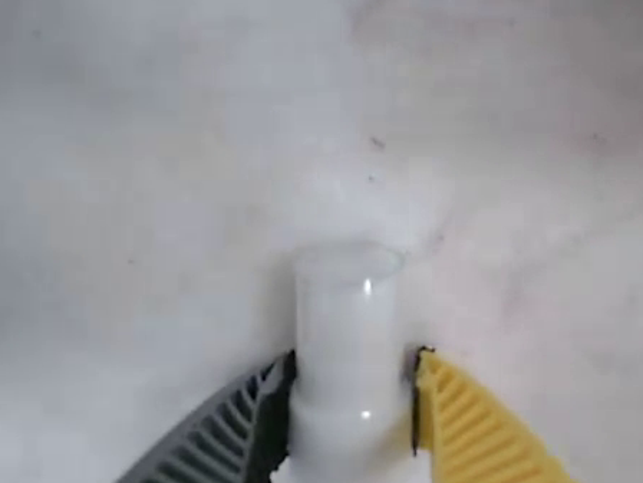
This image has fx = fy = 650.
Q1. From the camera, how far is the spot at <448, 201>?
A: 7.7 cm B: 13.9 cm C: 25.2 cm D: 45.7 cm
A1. B: 13.9 cm

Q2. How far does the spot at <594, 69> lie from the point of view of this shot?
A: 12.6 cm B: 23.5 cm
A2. A: 12.6 cm

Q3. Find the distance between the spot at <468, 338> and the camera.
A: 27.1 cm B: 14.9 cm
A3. B: 14.9 cm

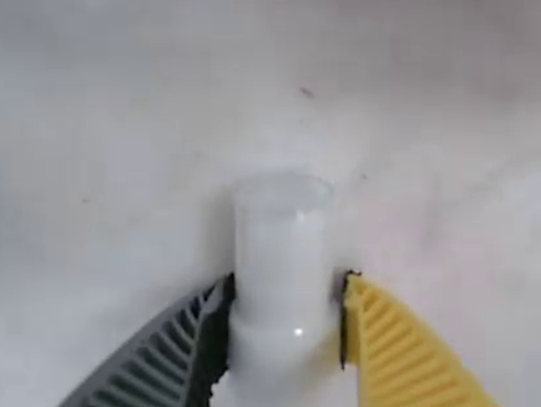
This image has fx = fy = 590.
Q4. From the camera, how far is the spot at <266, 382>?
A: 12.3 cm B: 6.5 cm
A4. A: 12.3 cm

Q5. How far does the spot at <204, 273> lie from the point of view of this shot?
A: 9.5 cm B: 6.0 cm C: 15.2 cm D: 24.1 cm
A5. C: 15.2 cm

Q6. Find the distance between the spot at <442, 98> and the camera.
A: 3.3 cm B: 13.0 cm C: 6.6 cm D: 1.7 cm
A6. B: 13.0 cm

